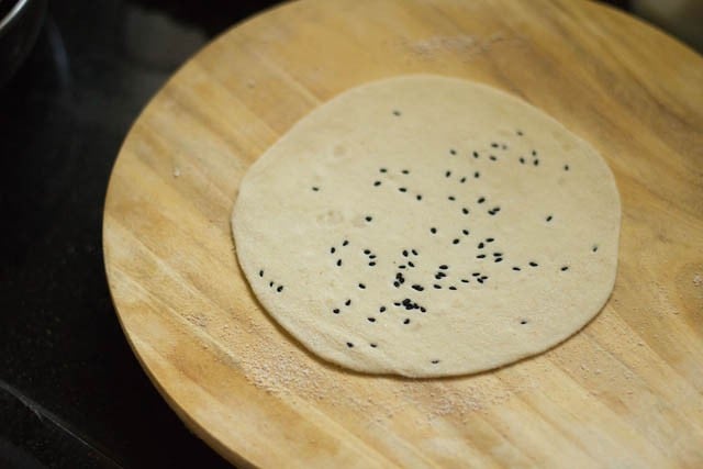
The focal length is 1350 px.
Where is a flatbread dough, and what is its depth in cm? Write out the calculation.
Pixel: (430, 230)
Edges: (232, 223), (617, 230)
Size in the image = √((617 - 232)² + (230 - 223)²) = 385 px
Actual size ≈ 14.8 cm
Depth = focal length · actual size / size in the image = 1350 · 14.8 / 385 = 51.9 cm
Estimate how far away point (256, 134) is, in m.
0.545
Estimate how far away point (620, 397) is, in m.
0.481
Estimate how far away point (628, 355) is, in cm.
49.1
